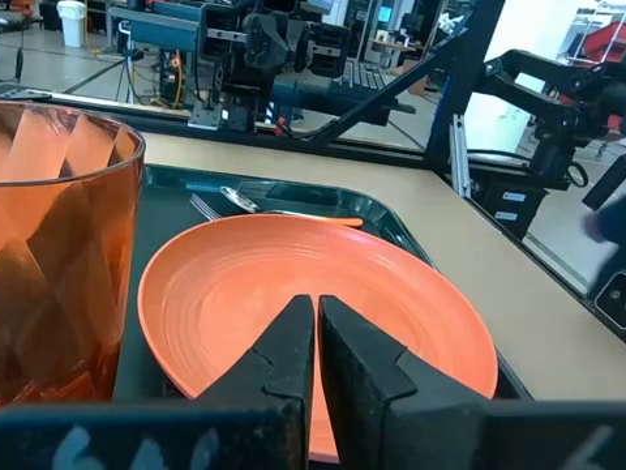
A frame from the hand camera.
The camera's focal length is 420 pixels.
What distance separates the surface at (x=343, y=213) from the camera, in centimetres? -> ~52.6 centimetres
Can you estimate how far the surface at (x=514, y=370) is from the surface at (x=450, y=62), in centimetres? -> ~53.7 centimetres
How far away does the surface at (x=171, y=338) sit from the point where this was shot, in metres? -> ~0.257 metres
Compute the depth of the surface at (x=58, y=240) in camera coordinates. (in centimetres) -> ~13.6 centimetres
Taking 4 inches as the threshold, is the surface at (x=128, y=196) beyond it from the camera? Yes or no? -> Yes
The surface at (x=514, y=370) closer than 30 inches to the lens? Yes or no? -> Yes
